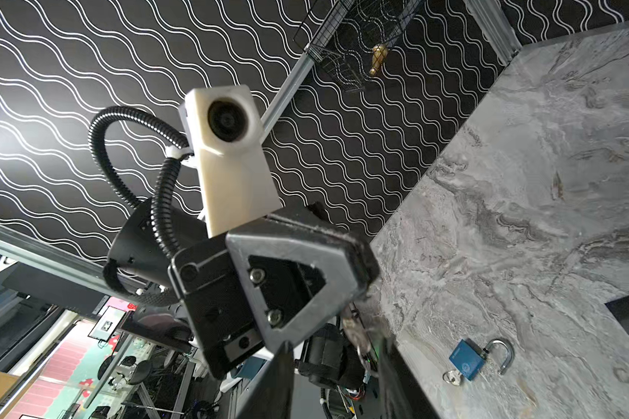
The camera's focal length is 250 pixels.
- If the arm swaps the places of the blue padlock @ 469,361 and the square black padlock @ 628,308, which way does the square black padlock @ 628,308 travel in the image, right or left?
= left
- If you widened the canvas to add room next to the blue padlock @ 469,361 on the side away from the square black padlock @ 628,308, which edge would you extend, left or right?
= left
